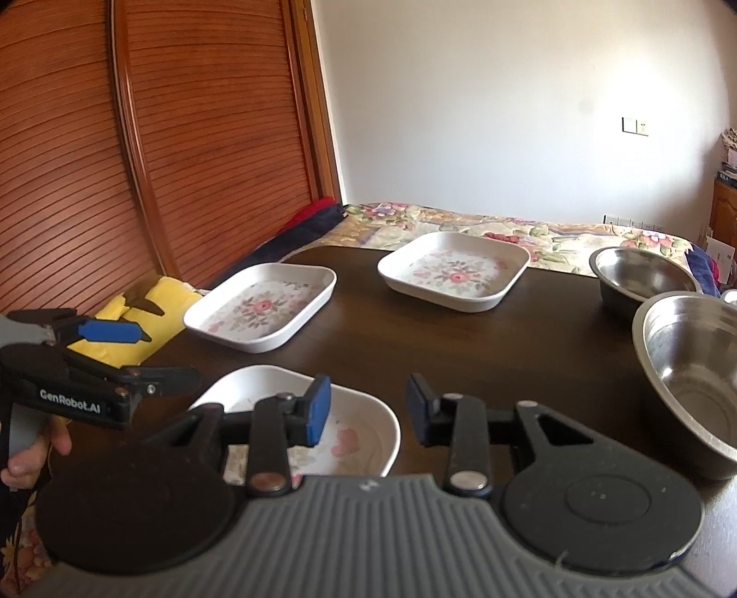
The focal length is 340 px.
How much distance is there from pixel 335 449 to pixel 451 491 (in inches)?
6.58

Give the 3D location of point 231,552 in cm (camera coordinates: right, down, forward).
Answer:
(-2.1, 3.8, 3.8)

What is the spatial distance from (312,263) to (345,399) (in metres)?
0.288

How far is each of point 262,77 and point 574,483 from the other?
50.90 inches

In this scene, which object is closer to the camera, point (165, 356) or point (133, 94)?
point (165, 356)

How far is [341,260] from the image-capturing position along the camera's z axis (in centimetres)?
46.9

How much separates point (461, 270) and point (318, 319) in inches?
6.89

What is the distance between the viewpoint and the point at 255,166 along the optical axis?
103.8cm

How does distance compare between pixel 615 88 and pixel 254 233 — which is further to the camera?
pixel 615 88

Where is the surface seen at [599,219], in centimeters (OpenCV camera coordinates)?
(138.2, -49.4, 168.2)

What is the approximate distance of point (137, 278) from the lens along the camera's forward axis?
2.496ft

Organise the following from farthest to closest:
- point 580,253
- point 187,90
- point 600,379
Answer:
point 580,253
point 187,90
point 600,379

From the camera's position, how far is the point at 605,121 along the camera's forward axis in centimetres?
137.3

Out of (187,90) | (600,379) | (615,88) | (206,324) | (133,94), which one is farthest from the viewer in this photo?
(615,88)

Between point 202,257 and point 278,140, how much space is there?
515mm

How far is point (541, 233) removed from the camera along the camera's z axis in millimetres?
1132

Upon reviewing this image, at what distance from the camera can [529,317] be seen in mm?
296

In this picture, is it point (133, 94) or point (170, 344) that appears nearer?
point (170, 344)

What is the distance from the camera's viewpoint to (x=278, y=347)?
31.2 cm

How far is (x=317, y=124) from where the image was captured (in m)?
2.076

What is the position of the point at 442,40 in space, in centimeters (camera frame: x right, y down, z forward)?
(42.9, -156.1, 156.3)

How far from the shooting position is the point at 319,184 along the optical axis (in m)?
1.327

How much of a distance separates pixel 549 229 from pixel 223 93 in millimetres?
1237
